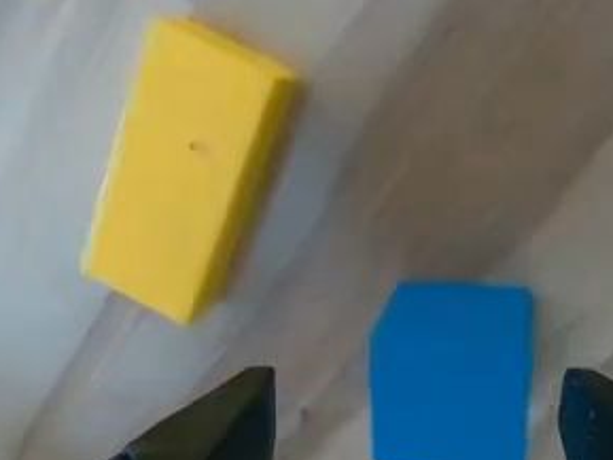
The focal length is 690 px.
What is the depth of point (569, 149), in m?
0.14
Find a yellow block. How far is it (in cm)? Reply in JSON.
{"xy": [215, 96], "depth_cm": 13.8}
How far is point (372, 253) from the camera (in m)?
0.16
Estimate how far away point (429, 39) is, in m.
0.14
